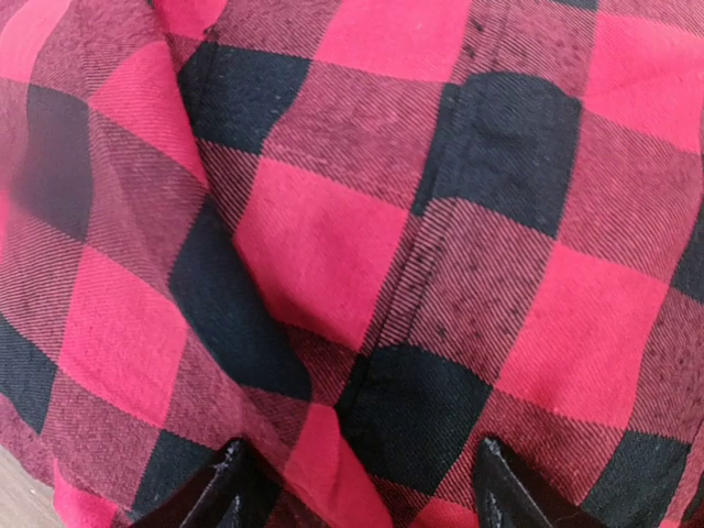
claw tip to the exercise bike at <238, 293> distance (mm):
Not in the image
can see the shirt:
Yep
